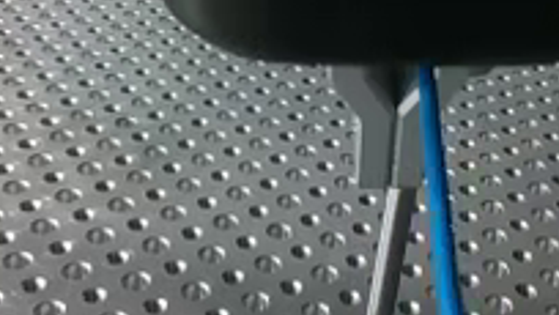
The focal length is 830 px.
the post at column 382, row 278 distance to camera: 0.23 m
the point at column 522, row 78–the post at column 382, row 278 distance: 0.25 m
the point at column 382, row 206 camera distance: 0.33 m
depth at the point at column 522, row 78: 0.44 m
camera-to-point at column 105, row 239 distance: 0.30 m
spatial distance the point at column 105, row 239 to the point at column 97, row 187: 0.03 m
